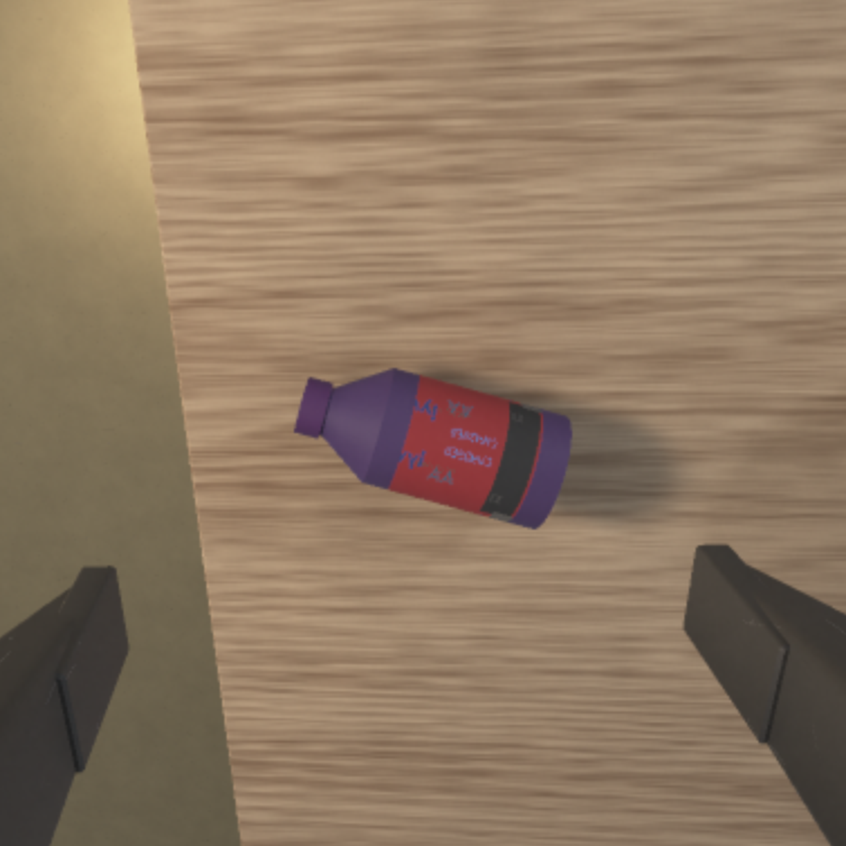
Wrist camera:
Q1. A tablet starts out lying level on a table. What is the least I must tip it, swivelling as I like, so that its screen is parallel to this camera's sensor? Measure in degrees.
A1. 22

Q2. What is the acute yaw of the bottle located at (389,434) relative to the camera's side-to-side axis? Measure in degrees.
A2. 17

